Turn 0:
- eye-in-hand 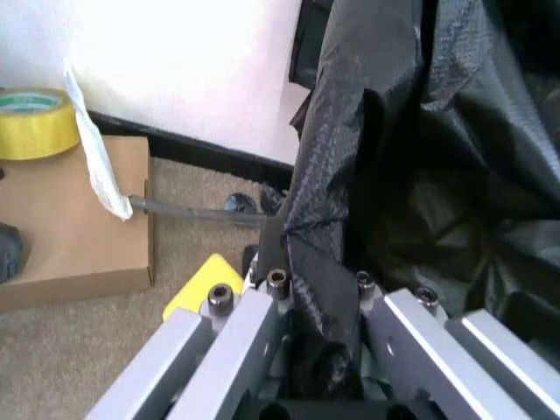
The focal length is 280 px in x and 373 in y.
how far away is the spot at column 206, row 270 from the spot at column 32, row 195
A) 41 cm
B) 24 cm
B) 24 cm
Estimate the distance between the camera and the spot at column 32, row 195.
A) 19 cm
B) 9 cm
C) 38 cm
C) 38 cm
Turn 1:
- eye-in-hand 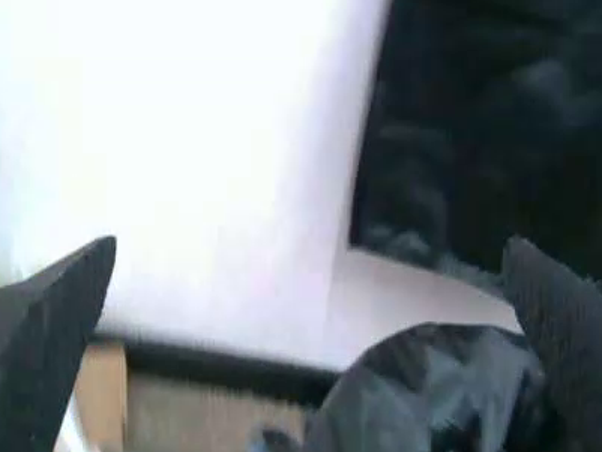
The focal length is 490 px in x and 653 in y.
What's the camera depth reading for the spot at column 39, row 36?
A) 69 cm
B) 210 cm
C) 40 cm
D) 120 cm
C) 40 cm
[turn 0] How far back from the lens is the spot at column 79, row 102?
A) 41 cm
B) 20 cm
A) 41 cm
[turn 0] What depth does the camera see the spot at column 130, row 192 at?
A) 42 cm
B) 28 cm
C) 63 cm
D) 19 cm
A) 42 cm
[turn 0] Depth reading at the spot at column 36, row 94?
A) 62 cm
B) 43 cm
B) 43 cm
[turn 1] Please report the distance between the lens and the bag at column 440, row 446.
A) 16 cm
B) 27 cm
B) 27 cm
